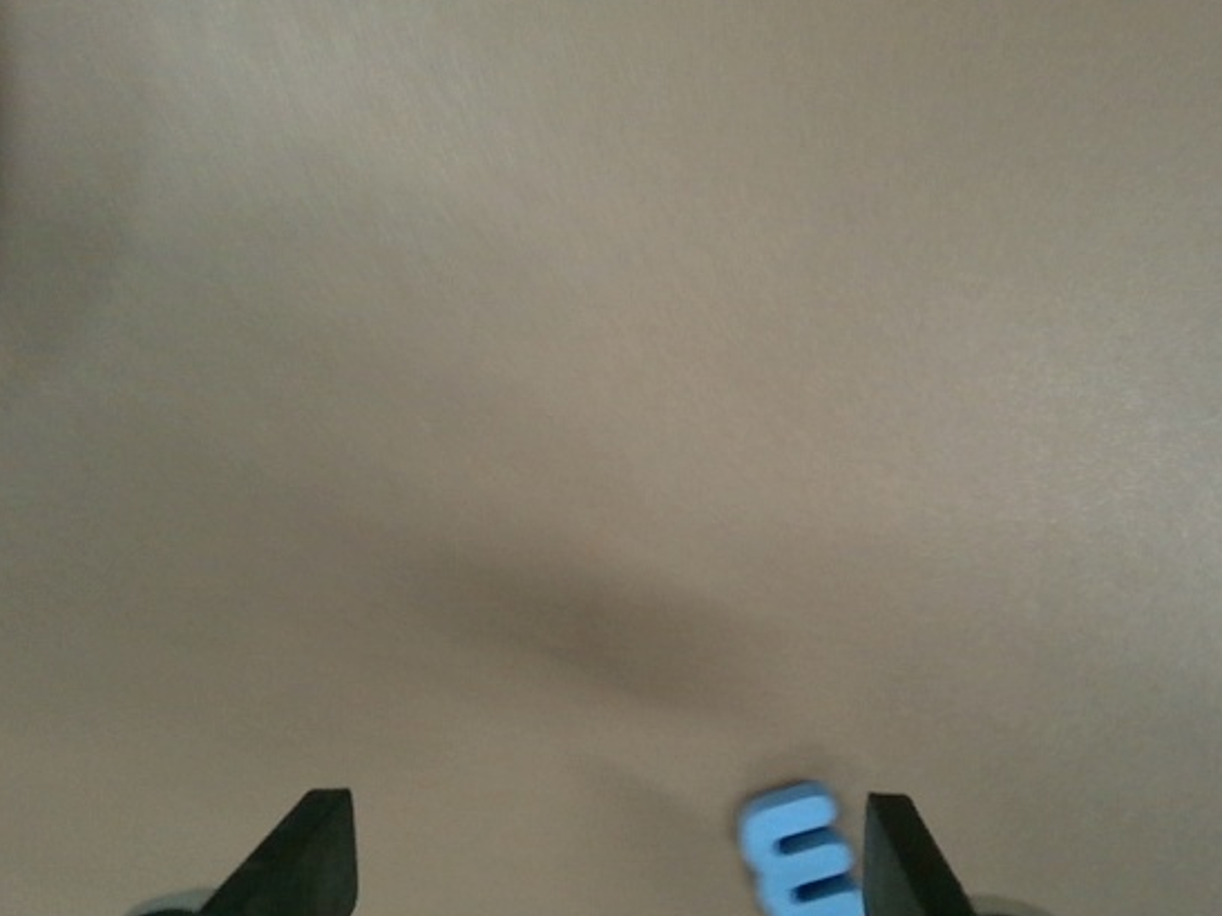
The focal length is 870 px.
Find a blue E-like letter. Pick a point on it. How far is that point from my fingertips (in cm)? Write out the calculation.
Where the fingertips would meet: at (609, 842), depth ≈ 16.4 cm
Blue E-like letter: at (800, 867), depth ≈ 21.3 cm
Forward = object depth - fingertip depth = 21.3 - 16.4 = 4.9 cm
Right of the fingertips ≈ 4.4 cm
Down from the fingertips ≈ 2.5 cm
Straight-line distance = √(forward² + right² + down²) = √(4.9² + 4.4² + 2.5²) = 7.0 cm
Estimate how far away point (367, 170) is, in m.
0.198
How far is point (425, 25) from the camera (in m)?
0.192
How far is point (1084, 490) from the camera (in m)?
0.201
